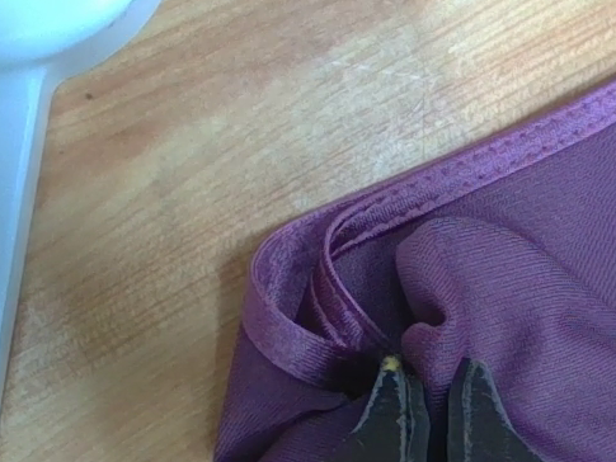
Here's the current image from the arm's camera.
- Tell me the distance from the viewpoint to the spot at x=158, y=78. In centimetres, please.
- 14.5cm.
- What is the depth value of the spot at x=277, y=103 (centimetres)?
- 14.9cm.
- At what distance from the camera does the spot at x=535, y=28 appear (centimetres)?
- 15.7cm.
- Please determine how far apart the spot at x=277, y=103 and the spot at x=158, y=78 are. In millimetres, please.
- 20mm.
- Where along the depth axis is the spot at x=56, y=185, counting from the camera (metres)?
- 0.144m.
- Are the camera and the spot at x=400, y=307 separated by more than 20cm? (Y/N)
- N.
